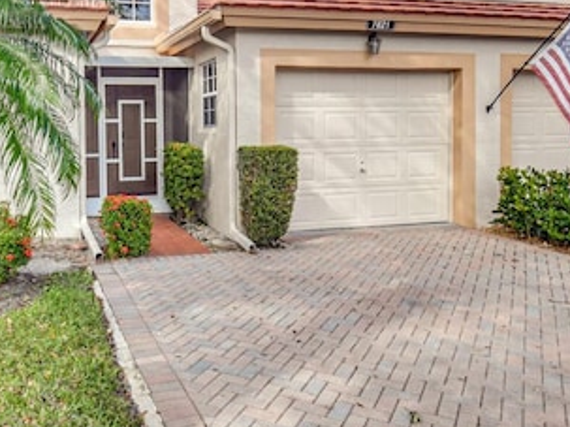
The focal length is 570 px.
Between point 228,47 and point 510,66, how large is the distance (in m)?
5.37

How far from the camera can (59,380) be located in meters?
4.34

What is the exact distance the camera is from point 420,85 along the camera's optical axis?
1091 centimetres

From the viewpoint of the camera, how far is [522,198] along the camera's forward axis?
10.3 metres

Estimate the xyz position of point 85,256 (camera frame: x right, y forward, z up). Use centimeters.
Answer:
(-298, 829, -65)

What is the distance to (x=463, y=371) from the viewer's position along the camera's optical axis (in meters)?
4.99

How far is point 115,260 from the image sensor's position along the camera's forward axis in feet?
26.3

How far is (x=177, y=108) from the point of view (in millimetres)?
12110

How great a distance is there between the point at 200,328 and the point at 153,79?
7.60 meters

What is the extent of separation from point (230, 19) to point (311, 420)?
6.47 meters

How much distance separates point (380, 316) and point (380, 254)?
2.72 m

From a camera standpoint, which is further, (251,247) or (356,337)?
(251,247)

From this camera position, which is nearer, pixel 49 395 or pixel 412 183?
pixel 49 395

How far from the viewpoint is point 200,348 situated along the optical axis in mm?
5054

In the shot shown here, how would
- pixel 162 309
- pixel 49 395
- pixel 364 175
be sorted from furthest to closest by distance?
1. pixel 364 175
2. pixel 162 309
3. pixel 49 395

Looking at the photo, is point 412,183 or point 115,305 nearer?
point 115,305

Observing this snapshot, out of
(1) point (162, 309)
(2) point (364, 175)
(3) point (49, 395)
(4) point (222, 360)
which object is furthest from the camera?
(2) point (364, 175)

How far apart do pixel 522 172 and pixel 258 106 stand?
4.69 metres

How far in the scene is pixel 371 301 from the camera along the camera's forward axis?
6.60 m

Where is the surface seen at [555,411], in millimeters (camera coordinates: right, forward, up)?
(1796, 4464, -1323)

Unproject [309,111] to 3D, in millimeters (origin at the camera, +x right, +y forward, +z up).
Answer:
(385, 10049, 1775)

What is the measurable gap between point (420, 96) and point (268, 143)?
3.31 m

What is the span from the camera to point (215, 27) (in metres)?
9.09
